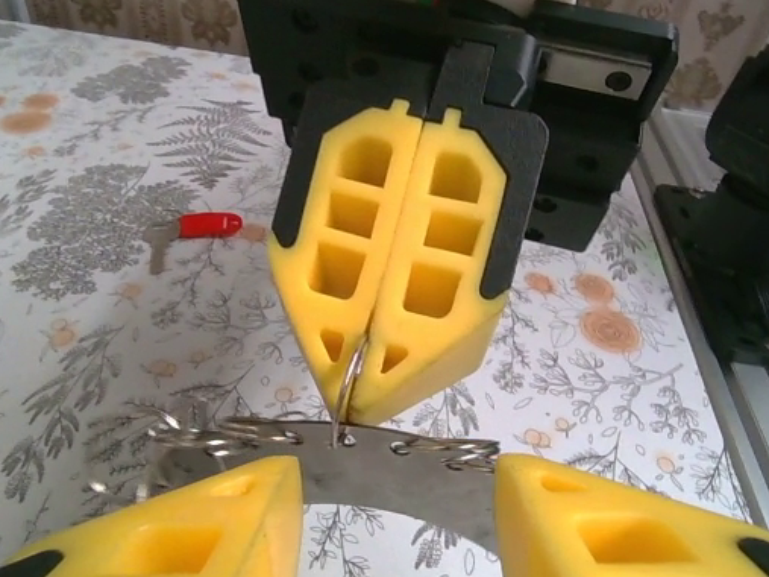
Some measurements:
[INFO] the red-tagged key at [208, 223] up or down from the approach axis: down
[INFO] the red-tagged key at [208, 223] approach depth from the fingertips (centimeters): 31.1
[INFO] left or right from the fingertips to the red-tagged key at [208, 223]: left
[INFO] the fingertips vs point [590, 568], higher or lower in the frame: higher
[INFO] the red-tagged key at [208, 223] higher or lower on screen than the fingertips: higher
